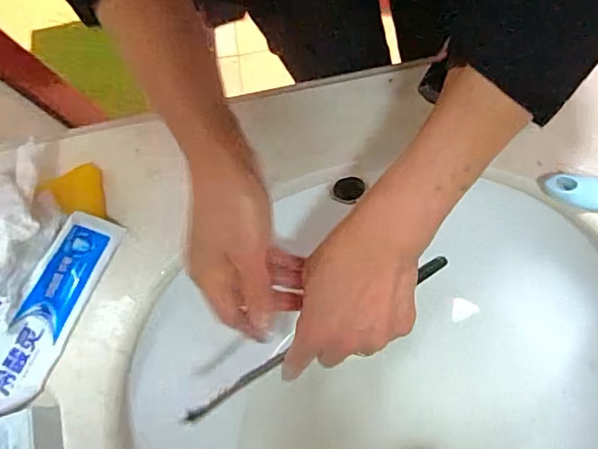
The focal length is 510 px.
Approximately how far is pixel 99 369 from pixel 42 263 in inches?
3.55

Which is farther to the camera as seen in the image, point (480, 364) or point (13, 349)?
point (480, 364)

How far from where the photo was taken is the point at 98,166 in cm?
48.5

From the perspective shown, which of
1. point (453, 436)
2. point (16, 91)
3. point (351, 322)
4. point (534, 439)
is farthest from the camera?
point (16, 91)

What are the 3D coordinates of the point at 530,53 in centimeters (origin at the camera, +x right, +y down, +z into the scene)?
(15.0, -11.1, 29.9)

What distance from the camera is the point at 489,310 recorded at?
492 millimetres

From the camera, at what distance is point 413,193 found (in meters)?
0.300

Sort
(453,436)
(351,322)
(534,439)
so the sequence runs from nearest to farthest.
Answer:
(351,322) < (534,439) < (453,436)

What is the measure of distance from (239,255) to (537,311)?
295mm

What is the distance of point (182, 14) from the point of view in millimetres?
352

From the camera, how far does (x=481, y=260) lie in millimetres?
504

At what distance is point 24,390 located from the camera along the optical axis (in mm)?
431

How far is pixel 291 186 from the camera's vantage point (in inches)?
17.83

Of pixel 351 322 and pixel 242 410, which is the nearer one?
pixel 351 322

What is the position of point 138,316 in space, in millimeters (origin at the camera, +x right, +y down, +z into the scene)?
(-119, 71, 447)

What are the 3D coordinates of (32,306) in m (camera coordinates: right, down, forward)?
(-0.189, 0.059, 0.439)

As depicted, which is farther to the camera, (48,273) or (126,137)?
(126,137)

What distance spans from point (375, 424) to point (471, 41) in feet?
1.232

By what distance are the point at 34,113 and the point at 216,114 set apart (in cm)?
45.0

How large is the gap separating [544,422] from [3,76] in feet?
2.327

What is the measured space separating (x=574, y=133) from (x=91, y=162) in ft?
1.372

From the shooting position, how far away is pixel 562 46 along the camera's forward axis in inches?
11.06

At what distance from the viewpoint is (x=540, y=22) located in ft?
0.965
